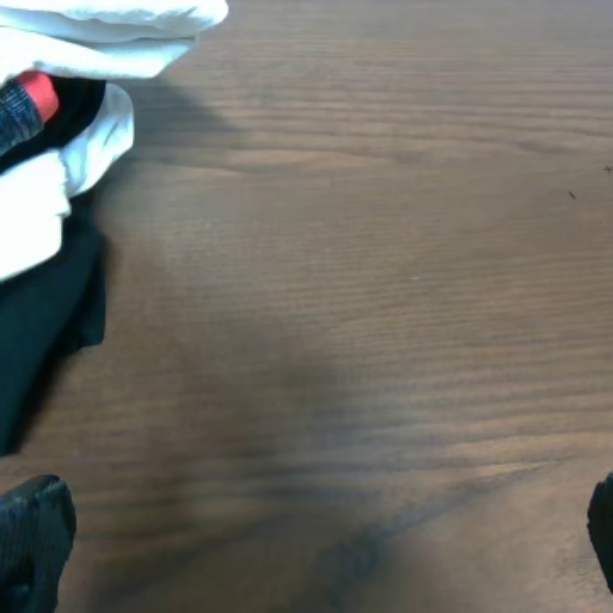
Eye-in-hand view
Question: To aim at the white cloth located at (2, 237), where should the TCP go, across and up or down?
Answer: Move the gripper 0.105 m to the left and 0.015 m up.

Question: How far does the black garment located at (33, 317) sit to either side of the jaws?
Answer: Looks like 0.106 m to the left.

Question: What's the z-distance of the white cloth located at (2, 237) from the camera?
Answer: About 0.175 m.

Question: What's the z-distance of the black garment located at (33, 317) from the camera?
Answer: Close to 0.196 m.

